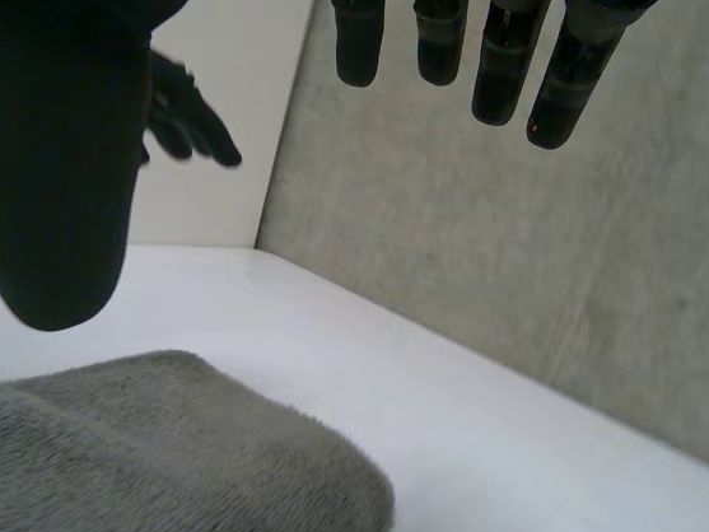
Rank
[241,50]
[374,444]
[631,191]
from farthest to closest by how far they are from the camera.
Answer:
[241,50] > [631,191] > [374,444]

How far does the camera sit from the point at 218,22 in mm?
739

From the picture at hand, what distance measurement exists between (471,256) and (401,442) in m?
0.348

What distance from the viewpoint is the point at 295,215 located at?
35.52 inches

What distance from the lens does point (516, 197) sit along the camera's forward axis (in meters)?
0.656

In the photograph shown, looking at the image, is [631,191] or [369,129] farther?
[369,129]

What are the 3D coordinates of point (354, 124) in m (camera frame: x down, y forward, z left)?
(-0.233, 0.820, 0.000)

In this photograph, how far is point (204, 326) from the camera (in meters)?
0.527

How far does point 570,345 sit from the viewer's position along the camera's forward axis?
61.6cm

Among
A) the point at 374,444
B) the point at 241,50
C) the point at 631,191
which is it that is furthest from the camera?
the point at 241,50

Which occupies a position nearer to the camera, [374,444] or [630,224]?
[374,444]

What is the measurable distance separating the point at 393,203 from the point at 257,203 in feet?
0.921

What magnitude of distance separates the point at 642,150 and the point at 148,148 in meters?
0.645

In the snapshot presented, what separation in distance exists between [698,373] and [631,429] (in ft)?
0.307

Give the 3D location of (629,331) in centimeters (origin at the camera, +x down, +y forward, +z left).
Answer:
(7.4, 57.6, -31.2)

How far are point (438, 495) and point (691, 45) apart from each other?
1.746 feet

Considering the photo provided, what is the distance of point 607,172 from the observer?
23.20 inches

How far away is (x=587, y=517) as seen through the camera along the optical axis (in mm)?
378

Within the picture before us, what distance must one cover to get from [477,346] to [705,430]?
261 millimetres

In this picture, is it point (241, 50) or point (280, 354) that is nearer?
point (280, 354)

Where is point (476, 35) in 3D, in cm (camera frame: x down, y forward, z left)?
(-31.8, 68.6, -16.8)

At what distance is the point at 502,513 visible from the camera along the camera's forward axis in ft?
1.161

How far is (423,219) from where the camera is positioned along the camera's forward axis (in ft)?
2.433
